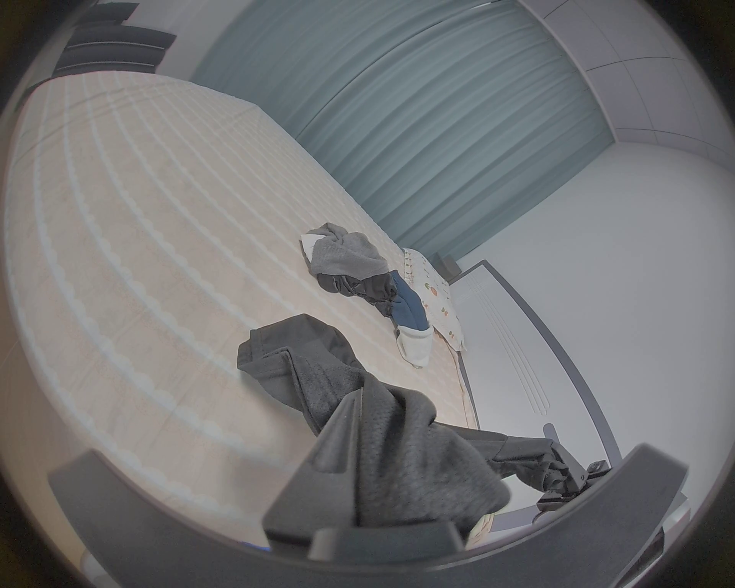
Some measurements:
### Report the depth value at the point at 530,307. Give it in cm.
~81.1 centimeters.

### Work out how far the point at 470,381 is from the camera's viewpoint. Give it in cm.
~79.3 centimeters.

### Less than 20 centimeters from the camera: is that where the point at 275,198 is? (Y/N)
N.

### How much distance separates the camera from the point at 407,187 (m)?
~1.433 meters.

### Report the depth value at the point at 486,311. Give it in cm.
~101.3 centimeters.

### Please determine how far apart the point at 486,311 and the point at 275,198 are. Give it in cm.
~112.9 centimeters.

